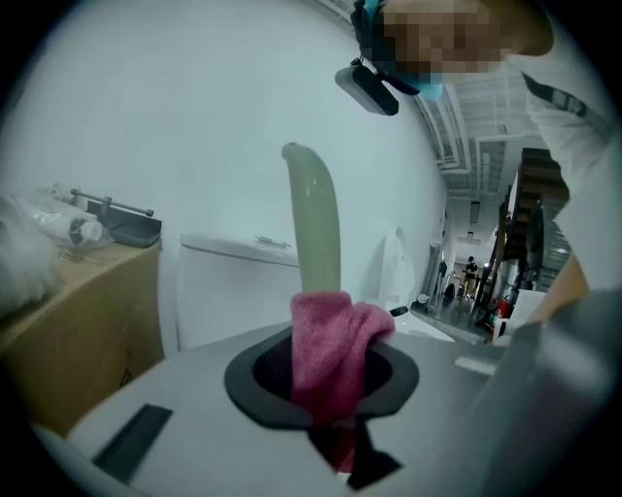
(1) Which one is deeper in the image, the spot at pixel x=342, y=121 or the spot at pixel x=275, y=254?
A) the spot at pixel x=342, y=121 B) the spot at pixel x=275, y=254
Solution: A)
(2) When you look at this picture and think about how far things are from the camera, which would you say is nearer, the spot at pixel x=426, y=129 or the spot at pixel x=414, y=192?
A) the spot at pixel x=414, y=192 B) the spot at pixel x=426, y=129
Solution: A)
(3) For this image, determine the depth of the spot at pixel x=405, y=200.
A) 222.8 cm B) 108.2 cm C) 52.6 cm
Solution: B)
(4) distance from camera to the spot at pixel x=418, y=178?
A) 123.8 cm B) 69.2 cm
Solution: A)
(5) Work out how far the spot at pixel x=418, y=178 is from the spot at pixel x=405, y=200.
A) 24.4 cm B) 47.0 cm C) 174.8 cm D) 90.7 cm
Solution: B)
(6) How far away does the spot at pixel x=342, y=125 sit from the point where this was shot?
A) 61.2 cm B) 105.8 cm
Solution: A)
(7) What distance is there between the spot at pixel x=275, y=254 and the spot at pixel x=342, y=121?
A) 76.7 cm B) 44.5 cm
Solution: A)
